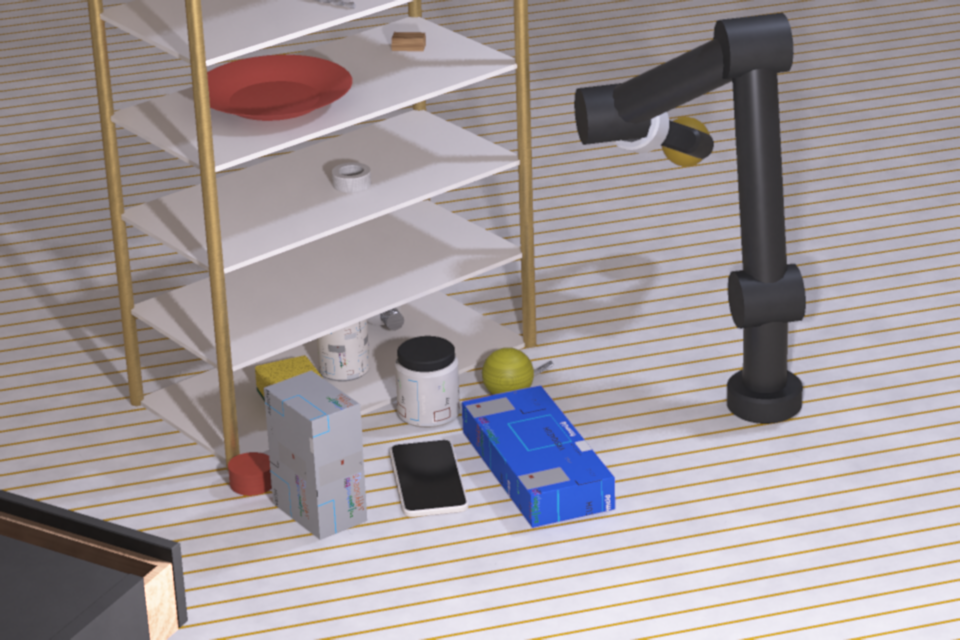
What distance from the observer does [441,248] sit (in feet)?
11.474

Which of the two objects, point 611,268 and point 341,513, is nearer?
point 341,513

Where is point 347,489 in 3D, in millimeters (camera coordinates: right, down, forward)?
(-155, 198, 3135)

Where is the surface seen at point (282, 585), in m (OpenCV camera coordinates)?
(-0.225, 0.302, 3.058)

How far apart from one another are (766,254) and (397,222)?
552 mm

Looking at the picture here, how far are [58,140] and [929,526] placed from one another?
167.2 centimetres

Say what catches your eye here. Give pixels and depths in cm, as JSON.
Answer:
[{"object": "jar", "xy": [427, 381], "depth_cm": 332.5}, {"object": "cylinder", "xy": [250, 474], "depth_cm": 322.1}]

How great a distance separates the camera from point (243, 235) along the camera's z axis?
324.8cm

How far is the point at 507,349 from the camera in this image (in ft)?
11.148

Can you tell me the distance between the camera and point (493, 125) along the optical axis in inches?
164.75

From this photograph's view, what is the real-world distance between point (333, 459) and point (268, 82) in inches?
20.05

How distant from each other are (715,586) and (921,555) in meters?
0.245

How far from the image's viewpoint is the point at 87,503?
322.9 centimetres

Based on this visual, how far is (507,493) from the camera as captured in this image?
321.5cm

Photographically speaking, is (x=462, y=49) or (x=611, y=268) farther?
(x=611, y=268)

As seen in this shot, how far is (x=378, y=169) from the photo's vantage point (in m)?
3.405

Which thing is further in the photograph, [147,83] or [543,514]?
[147,83]

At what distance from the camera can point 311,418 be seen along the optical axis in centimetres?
307.1
